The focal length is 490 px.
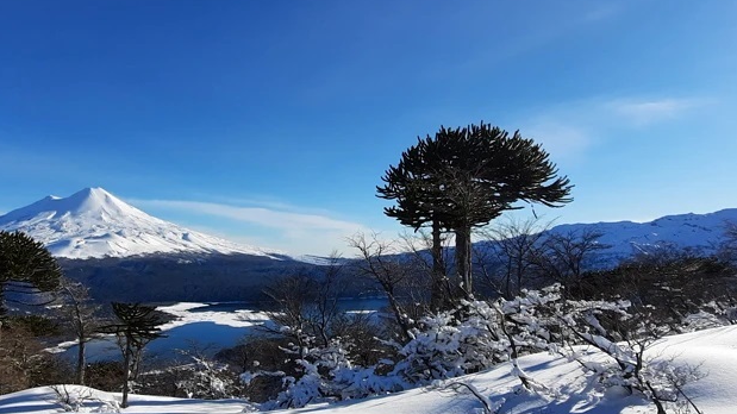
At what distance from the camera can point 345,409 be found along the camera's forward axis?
5.18 m

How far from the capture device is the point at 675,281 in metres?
20.3

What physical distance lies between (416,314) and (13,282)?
13148 mm

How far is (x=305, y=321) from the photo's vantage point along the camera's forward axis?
1690 cm

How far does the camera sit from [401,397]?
5383 millimetres

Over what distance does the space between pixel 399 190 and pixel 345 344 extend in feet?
14.5

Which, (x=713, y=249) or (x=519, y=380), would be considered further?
(x=713, y=249)

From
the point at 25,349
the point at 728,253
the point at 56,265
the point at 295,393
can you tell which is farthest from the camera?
the point at 728,253

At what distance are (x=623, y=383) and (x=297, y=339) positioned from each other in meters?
9.39

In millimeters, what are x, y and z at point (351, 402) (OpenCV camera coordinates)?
(-247, 2394, 6006)

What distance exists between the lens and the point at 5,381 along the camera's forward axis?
17.1m

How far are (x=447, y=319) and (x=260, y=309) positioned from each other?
18.0 m

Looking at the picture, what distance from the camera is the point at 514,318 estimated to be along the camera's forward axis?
5991 millimetres

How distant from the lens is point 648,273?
1982cm

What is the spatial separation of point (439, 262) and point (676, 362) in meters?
8.47

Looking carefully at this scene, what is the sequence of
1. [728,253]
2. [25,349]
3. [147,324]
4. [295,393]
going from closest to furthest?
[295,393]
[147,324]
[25,349]
[728,253]

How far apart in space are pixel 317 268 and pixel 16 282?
36.1m

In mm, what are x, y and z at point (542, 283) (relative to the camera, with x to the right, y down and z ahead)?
(6694, 3051, 20369)

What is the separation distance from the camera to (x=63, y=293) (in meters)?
18.3

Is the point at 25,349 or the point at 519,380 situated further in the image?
the point at 25,349

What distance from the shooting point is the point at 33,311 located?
67.9 ft

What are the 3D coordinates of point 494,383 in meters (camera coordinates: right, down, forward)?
(1.29, 1.88, 5.41)

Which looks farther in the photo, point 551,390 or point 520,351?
point 520,351
